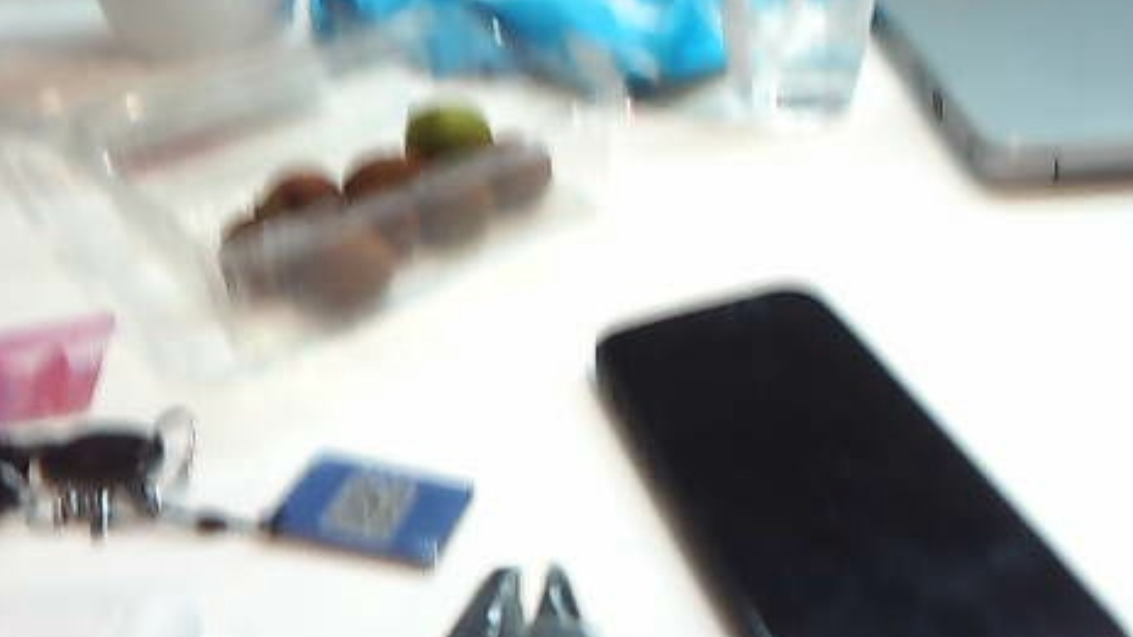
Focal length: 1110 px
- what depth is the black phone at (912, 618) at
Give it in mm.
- 261 mm
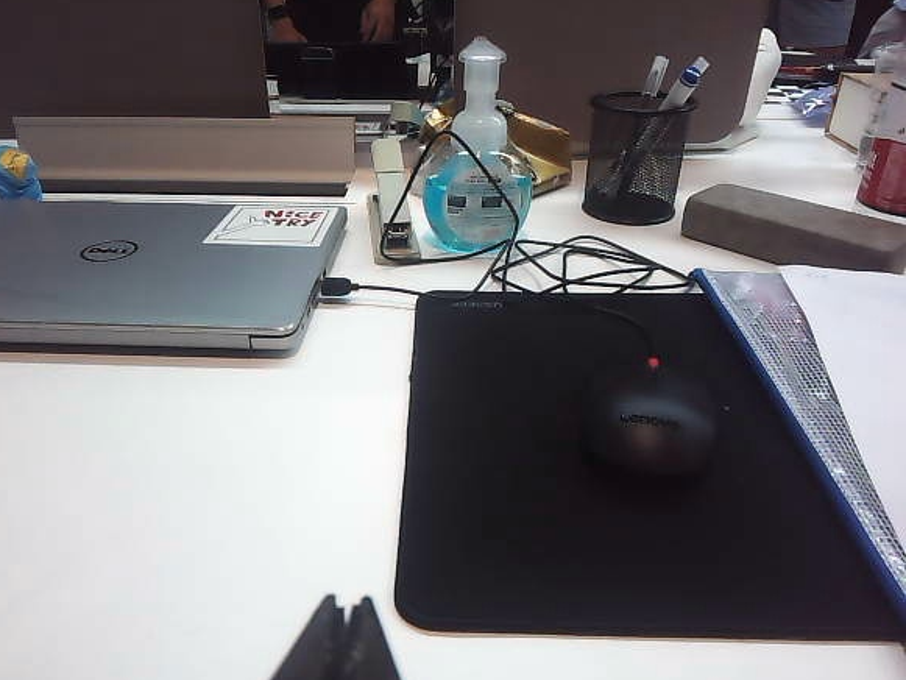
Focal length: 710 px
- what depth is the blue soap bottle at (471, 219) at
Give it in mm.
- 567 mm
